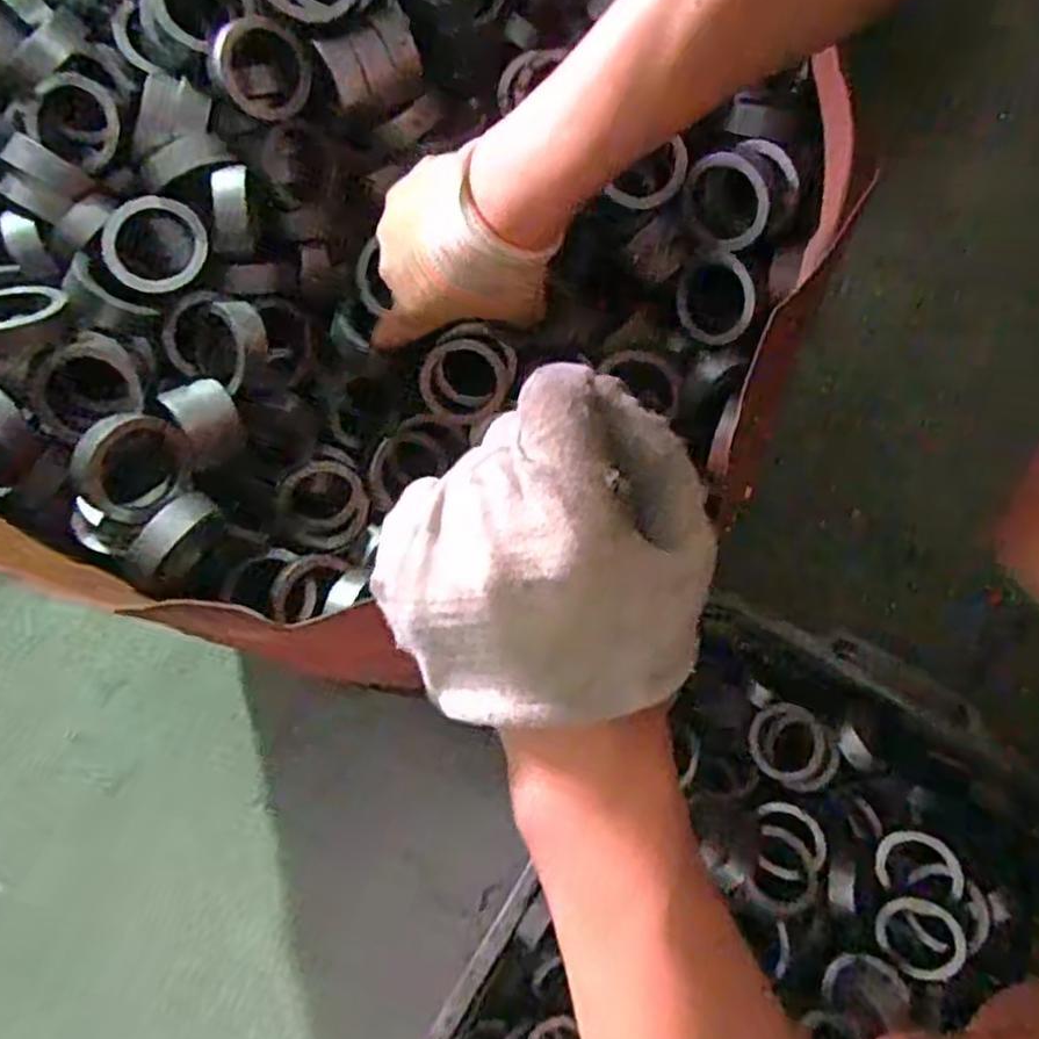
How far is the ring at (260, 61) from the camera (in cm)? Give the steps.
Edge pixels: (261, 15), (261, 122)
Physical size ≈ 6.0 cm
Size in the image = 122 - 15 = 107 px
Focal length ≈ 800 px
Depth = focal length * physical size / size in the image = 800 * 6.0 / 107 = 44.9 cm
